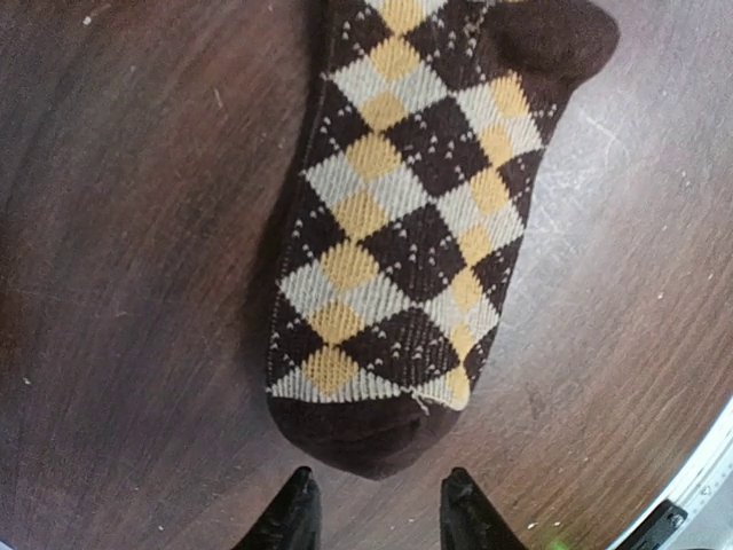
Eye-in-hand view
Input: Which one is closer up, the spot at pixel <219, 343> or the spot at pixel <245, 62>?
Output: The spot at pixel <245, 62>, it seems.
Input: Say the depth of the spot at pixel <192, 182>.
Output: About 4 inches from the camera.
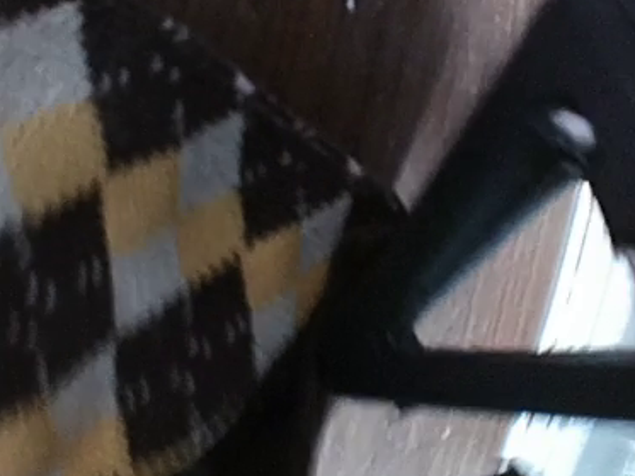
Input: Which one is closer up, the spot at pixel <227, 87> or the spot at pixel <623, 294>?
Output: The spot at pixel <227, 87>, it seems.
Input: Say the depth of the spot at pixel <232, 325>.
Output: About 4 inches from the camera.
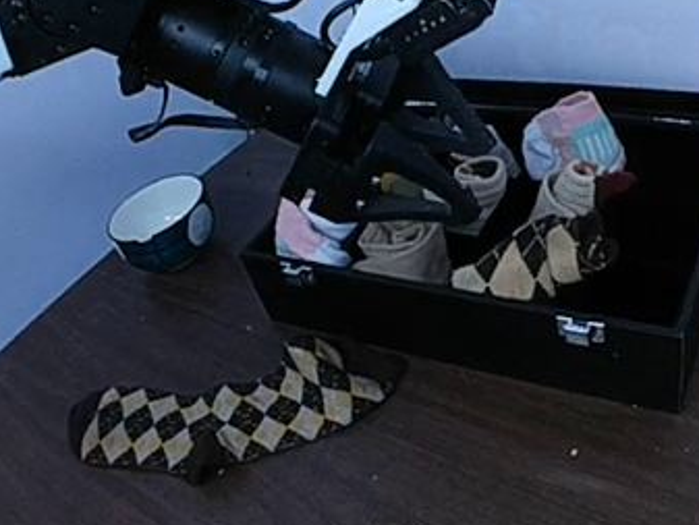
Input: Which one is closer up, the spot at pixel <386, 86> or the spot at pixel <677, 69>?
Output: The spot at pixel <386, 86>, it seems.
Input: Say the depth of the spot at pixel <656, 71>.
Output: About 21 inches from the camera.
